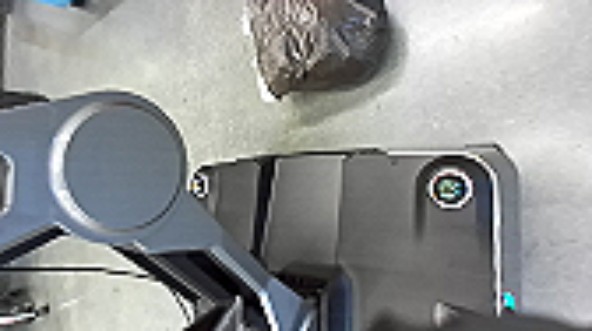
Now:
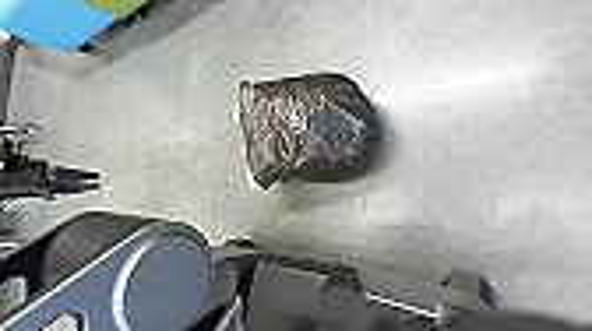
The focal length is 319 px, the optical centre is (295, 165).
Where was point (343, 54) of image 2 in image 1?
out of view
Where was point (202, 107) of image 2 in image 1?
[206, 41]
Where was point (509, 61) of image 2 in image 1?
out of view
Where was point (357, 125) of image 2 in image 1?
[368, 15]
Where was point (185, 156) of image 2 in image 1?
[192, 93]
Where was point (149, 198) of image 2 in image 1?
hidden
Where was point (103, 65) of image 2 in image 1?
[97, 19]
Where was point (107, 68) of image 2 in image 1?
[101, 22]
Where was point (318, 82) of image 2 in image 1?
out of view
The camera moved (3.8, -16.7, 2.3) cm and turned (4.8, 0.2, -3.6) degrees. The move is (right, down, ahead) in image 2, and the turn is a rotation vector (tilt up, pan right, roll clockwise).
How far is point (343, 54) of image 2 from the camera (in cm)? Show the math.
Same point in image 1: out of view, so can't triangulate
Depth: about 86.9 cm
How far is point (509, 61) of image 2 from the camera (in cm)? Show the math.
Same point in image 1: out of view, so can't triangulate
Depth: about 65.7 cm
